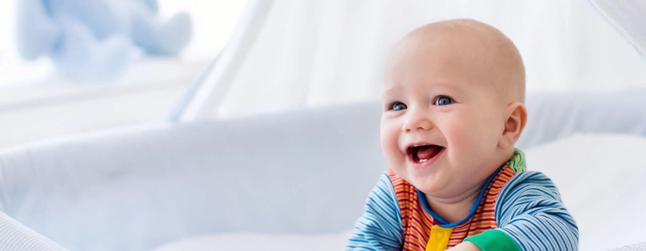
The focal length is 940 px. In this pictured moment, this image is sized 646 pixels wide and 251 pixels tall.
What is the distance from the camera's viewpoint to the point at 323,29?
73.9 inches

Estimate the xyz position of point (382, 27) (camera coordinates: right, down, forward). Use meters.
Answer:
(0.12, -0.20, 1.90)

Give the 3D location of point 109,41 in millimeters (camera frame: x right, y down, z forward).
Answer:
(-488, -191, 2123)

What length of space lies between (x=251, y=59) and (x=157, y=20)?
577mm

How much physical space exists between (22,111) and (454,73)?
1.22m

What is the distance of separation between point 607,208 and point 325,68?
615 millimetres

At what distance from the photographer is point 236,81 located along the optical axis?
6.02ft

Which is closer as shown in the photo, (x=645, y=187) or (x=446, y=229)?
(x=446, y=229)

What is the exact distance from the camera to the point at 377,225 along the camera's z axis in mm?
1306

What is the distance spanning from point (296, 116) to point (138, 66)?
0.60m

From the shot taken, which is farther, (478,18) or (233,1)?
(233,1)

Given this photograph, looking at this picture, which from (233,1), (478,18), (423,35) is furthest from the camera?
(233,1)

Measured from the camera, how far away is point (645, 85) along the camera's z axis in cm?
207

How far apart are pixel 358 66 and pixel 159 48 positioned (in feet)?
2.03

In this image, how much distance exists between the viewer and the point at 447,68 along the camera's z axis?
1.18 metres

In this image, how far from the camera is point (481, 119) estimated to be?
3.86ft

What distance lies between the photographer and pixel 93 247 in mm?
1585

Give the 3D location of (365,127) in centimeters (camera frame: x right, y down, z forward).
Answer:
(9, 0, 190)

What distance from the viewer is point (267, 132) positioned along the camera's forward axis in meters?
1.80

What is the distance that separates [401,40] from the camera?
1238mm

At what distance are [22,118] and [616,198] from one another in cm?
127

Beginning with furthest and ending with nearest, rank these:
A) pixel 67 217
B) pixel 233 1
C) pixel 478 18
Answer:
pixel 233 1 > pixel 478 18 > pixel 67 217
